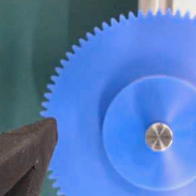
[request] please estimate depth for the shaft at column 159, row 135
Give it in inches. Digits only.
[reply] 7.6
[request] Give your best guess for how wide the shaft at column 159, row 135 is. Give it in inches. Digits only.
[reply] 0.5
